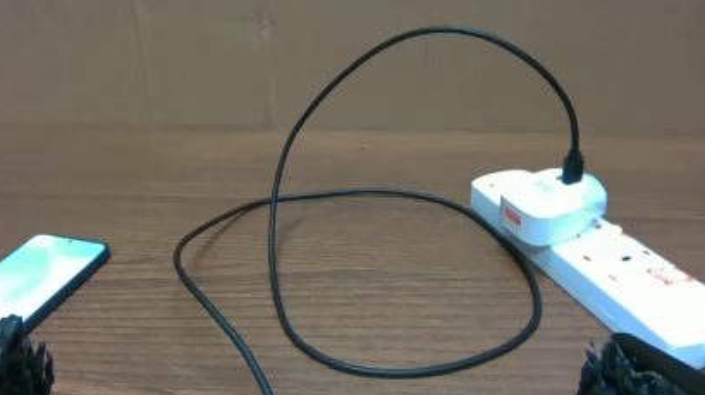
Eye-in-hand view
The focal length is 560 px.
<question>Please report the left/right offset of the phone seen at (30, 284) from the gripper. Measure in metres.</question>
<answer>0.216 m to the left</answer>
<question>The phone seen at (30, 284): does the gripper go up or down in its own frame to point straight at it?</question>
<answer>down</answer>
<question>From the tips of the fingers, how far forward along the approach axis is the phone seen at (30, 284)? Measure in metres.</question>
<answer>approximately 0.251 m</answer>
